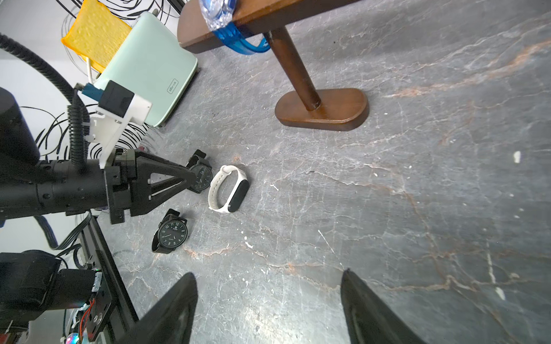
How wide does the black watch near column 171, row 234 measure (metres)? ~0.041 m
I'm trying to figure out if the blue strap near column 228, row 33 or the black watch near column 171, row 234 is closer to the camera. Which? the blue strap
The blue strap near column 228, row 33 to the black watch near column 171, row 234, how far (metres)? ~0.261 m
